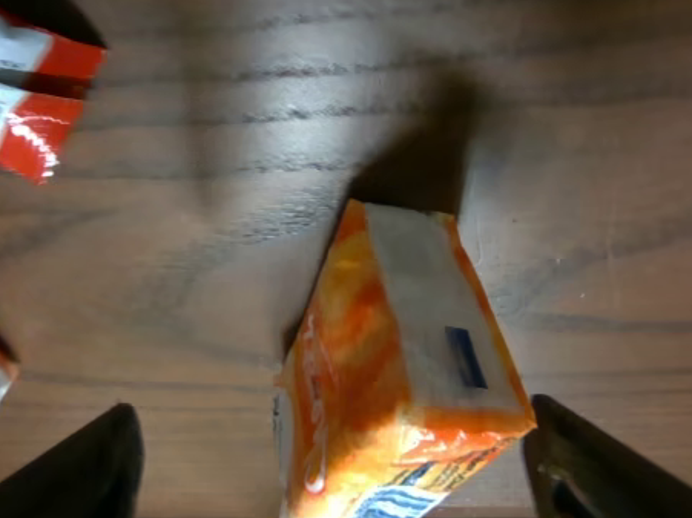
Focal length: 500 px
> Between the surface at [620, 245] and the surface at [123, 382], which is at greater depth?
The surface at [123, 382].
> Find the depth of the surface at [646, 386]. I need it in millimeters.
156 millimeters.
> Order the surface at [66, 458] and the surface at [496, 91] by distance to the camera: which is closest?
The surface at [66, 458].
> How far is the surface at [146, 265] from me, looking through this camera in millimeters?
126 millimeters.
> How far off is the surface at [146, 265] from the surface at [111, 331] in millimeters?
33 millimeters.
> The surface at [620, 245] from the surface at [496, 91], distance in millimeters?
52 millimeters.
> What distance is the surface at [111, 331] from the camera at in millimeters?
145 millimeters.
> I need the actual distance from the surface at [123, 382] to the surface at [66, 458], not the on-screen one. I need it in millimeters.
100 millimeters.
